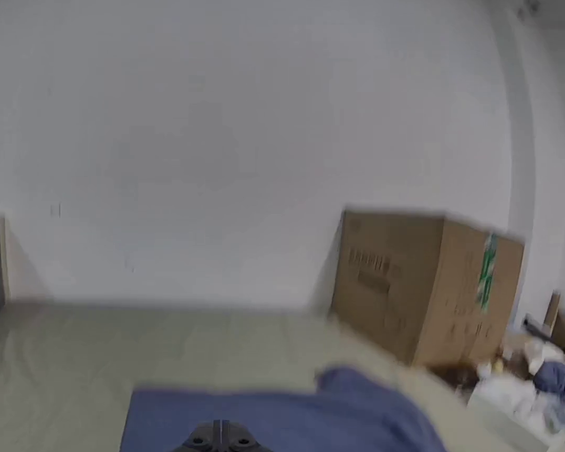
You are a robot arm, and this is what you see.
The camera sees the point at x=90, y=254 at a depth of 103.7 cm.
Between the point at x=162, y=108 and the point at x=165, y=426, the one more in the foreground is the point at x=165, y=426.
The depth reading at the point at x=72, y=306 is 96.3 cm.
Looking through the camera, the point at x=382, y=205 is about 146.8 cm away.
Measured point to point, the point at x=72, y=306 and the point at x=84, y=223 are 34.9 cm apart.
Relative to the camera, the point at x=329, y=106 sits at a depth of 136.0 cm.
